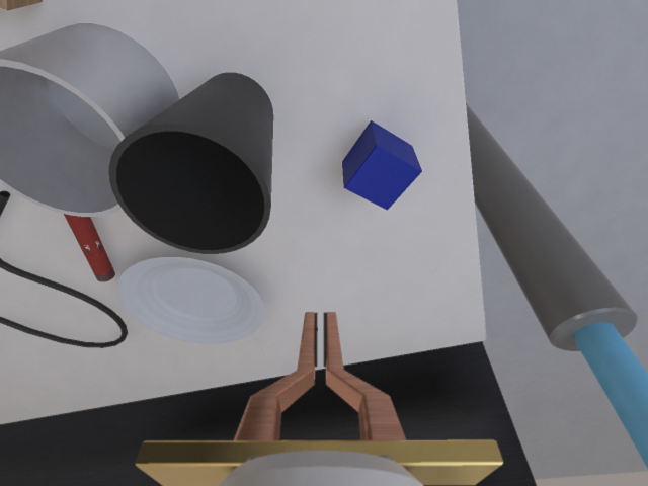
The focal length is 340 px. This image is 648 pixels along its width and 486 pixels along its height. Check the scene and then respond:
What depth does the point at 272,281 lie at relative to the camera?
362 millimetres

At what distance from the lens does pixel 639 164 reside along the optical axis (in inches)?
38.25

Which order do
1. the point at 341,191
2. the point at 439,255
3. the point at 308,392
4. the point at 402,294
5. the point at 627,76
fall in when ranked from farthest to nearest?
the point at 627,76
the point at 308,392
the point at 402,294
the point at 439,255
the point at 341,191

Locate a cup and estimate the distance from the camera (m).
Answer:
(199, 172), 0.216 m

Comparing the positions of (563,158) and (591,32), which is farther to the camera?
(563,158)

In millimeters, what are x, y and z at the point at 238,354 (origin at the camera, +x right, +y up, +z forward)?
(-120, -156, 469)

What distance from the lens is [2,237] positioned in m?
0.320

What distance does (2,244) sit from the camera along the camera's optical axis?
1.072 ft

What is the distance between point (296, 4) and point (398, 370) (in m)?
0.556

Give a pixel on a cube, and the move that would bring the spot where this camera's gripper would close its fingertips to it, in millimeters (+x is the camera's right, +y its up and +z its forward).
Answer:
(380,166), offset (39, 82, 86)

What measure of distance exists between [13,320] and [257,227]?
0.438 meters

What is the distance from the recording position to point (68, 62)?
16.1 centimetres

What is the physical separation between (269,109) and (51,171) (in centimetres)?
14.4

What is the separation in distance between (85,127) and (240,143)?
16.9 cm

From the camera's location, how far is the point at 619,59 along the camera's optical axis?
785 mm

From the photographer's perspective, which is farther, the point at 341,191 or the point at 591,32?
the point at 591,32

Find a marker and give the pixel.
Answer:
(91, 246)

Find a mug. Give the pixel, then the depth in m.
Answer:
(62, 127), 0.232 m

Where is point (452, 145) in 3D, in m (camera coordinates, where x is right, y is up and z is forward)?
(0.097, 0.074, 0.253)

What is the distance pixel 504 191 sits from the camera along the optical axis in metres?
0.534

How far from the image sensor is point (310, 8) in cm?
19.5
